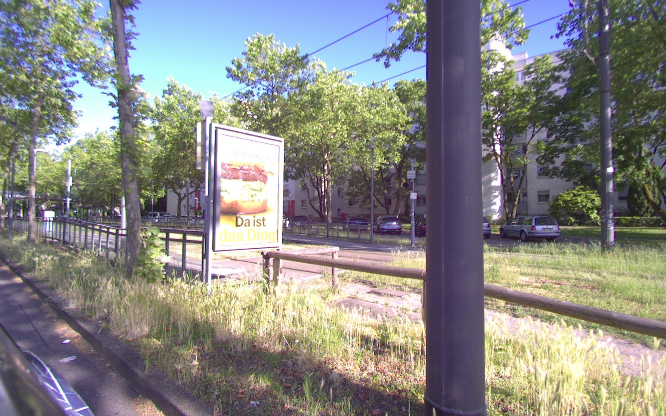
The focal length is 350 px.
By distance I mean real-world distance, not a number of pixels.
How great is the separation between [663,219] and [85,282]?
128 ft

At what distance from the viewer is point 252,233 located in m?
5.81

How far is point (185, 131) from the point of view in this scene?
28632 mm

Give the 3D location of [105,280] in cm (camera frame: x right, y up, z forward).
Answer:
(-461, -148, 720)

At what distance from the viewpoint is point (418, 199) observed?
4674 cm

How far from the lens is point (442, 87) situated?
199 centimetres

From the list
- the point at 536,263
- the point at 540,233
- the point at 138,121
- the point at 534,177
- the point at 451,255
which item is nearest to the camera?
the point at 138,121

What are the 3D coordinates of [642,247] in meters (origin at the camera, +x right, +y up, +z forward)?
(9.53, -1.20, 10.49)

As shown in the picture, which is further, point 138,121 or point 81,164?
point 81,164

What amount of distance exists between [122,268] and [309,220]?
11859 millimetres

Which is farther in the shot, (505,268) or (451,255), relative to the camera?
(451,255)

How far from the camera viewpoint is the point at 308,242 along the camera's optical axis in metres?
16.3

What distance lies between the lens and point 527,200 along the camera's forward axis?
38.7 meters

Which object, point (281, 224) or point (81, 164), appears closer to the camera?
point (281, 224)

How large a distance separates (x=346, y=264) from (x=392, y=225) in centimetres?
1666

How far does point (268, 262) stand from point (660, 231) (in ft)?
88.9

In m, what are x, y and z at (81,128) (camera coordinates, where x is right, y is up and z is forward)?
(-17.30, 5.34, 24.29)

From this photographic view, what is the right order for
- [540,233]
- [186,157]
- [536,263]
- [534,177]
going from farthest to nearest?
[534,177] → [186,157] → [540,233] → [536,263]

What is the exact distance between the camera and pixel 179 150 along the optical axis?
117 ft

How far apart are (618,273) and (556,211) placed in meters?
31.7

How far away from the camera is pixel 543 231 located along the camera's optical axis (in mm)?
18867

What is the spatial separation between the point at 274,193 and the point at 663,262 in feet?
30.5

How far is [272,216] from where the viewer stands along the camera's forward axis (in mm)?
6147
